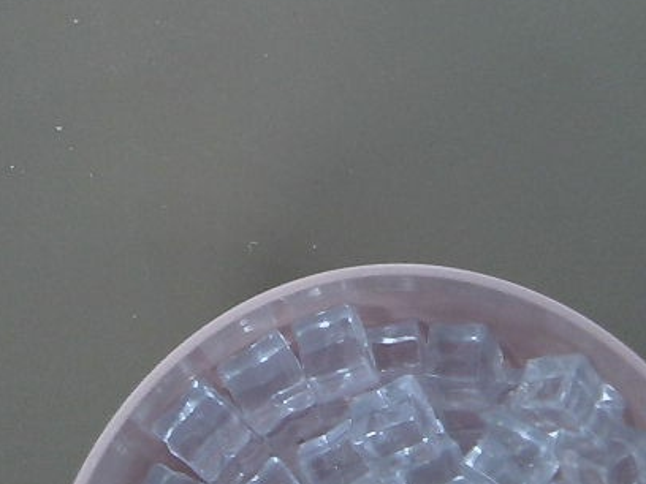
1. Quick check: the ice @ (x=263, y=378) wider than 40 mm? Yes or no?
no
